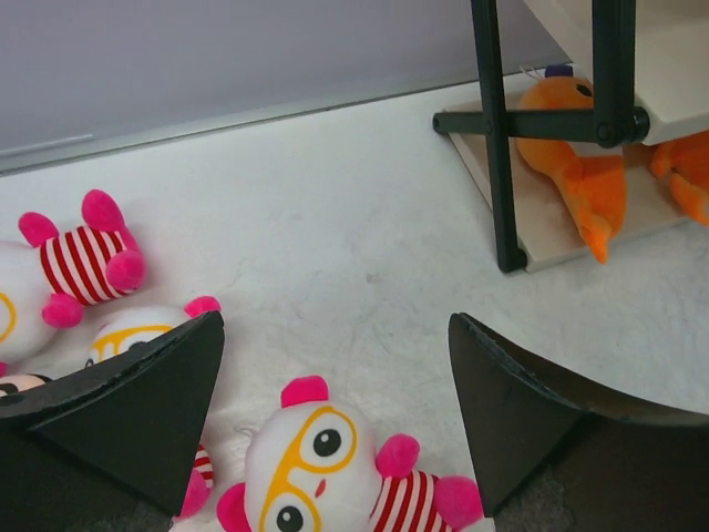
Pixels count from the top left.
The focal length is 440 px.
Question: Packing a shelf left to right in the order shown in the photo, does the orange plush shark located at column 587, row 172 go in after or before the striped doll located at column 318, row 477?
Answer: After.

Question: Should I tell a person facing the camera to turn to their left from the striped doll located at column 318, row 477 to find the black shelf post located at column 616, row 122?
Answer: Yes.

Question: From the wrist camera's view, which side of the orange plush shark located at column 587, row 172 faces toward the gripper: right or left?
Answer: Left.

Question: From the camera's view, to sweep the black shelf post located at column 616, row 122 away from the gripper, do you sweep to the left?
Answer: No.

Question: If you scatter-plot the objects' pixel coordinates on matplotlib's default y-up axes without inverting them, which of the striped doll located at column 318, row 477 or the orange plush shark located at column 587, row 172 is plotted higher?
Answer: The striped doll.

